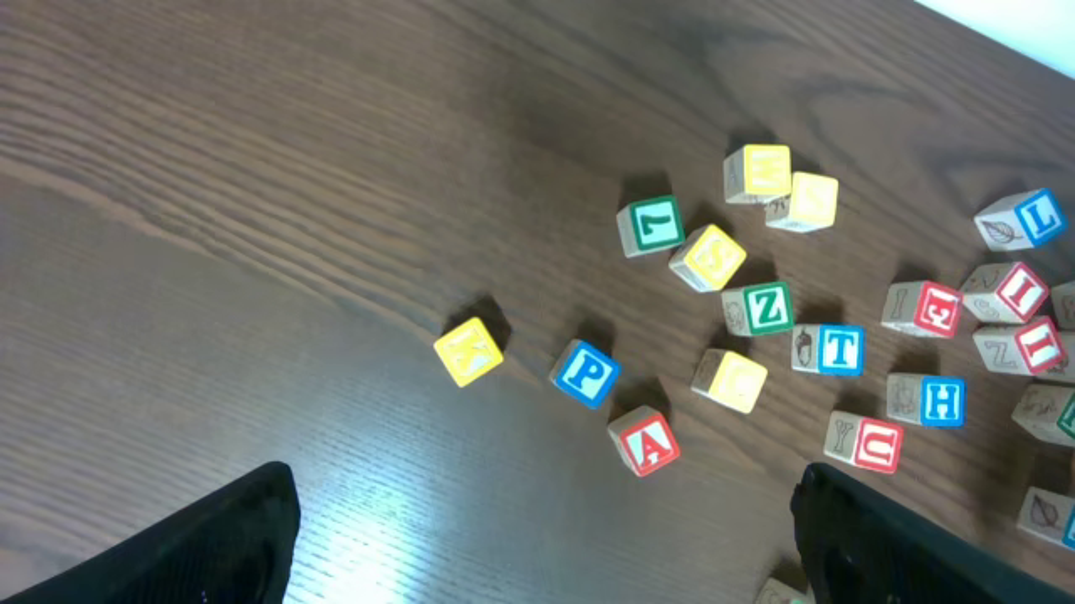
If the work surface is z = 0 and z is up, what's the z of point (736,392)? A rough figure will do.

3 cm

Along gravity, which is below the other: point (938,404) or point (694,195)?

Point (694,195)

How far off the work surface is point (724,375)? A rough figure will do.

3 cm

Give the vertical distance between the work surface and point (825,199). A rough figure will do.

3 cm

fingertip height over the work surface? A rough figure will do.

25 cm

